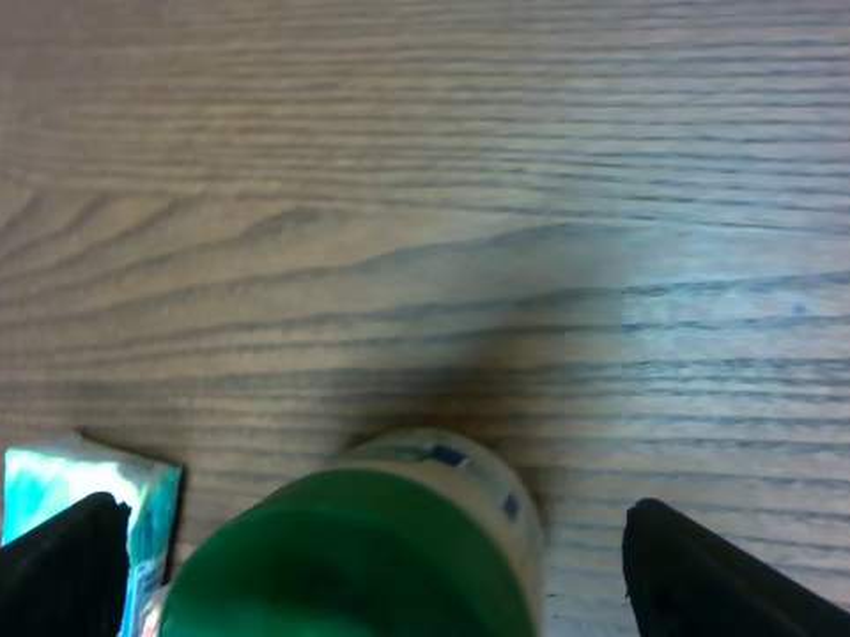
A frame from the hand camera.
Operator: In the camera image, with column numbers increasing leftward, does the small teal packet at (62, 469) have a smaller or larger column number than the gripper?
Robot: larger
Operator: If the wrist camera were aimed at the small teal packet at (62, 469), which way should it pan to aim at the green-lidded jar at (388, 547), left or right?
Robot: right
Operator: To touch the green-lidded jar at (388, 547), would the camera have to travel farther than the small teal packet at (62, 469) is from it?
Robot: no
Operator: Suppose both were swapped for identical balls at the same spots. Which ball would appear tinier, the green-lidded jar at (388, 547) or the small teal packet at (62, 469)?
Robot: the small teal packet
